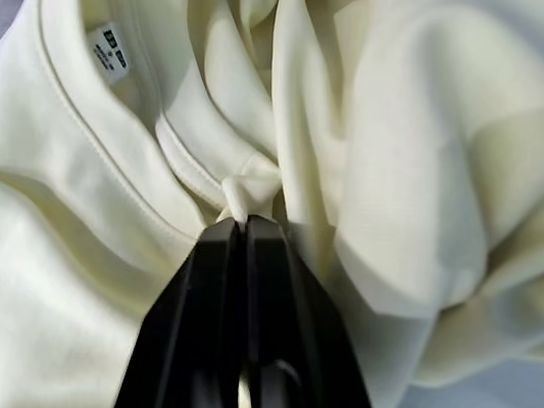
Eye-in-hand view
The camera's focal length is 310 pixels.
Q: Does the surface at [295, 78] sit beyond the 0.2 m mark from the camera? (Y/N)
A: N
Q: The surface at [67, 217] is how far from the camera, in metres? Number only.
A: 0.099
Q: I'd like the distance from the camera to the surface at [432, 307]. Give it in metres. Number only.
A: 0.069
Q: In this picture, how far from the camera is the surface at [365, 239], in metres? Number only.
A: 0.075
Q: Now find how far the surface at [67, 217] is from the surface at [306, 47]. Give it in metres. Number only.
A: 0.094
